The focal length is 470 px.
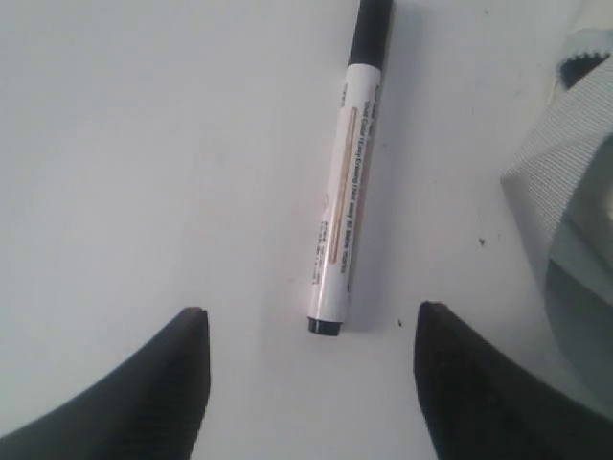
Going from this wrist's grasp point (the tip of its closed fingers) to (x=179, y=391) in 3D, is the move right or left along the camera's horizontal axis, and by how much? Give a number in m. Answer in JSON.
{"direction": "left", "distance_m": 0.026}

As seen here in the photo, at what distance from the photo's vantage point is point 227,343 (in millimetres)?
177

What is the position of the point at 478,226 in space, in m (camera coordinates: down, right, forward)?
(0.007, 0.070, 0.192)

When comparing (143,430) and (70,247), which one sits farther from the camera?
(70,247)

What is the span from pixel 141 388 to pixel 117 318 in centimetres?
10.4

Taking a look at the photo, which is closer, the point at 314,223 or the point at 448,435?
the point at 448,435

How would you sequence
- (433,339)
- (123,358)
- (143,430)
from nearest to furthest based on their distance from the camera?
(143,430), (433,339), (123,358)

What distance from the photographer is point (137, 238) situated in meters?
0.177

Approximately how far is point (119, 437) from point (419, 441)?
0.481 ft

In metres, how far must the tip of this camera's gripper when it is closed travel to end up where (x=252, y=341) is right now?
0.065

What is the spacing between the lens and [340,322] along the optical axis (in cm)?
17.2

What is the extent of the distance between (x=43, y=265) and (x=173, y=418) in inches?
4.31

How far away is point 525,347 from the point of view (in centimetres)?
19.0

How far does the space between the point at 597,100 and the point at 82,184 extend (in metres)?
0.173

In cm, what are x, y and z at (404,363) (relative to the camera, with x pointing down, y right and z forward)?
(6.0, 3.9, 18.4)

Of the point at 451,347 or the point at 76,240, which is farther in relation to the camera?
the point at 76,240

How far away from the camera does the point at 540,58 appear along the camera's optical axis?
0.665ft

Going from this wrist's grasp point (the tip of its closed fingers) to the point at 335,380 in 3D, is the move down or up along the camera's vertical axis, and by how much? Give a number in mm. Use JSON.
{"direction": "down", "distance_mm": 34}

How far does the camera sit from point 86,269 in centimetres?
17.4

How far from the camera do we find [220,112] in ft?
0.608

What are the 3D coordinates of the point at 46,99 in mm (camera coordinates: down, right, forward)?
(-41, -97, 178)

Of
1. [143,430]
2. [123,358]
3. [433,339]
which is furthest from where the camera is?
[123,358]

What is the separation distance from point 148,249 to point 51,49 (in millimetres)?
85

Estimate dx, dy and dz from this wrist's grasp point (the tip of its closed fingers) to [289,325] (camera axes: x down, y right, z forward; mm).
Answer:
(13, -7, 60)

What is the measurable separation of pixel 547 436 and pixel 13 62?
0.660ft

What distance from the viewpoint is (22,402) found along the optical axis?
16.7cm

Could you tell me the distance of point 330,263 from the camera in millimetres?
172
